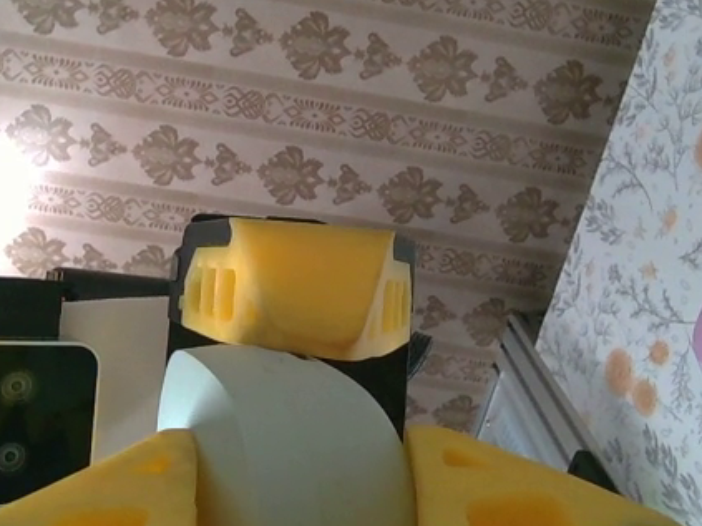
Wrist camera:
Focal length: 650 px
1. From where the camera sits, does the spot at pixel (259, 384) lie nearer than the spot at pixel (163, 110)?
yes
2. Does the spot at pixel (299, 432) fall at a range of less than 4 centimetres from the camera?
no
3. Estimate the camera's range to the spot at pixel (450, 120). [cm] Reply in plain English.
69.3 centimetres, roughly.
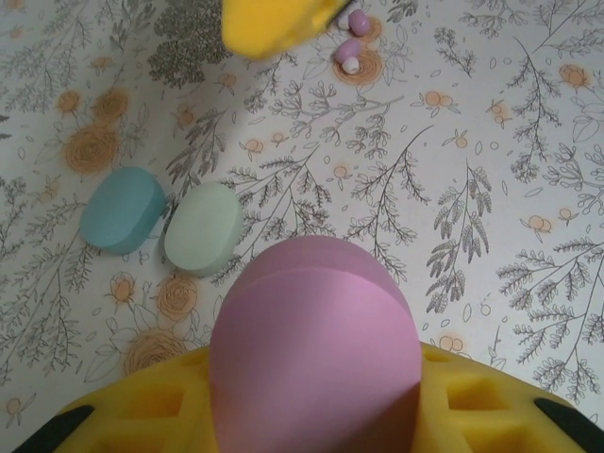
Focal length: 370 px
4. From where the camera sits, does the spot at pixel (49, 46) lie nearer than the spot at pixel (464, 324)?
no
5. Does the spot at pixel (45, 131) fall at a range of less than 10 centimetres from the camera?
no
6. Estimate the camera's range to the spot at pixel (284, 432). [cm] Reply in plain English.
6.4 centimetres, roughly.
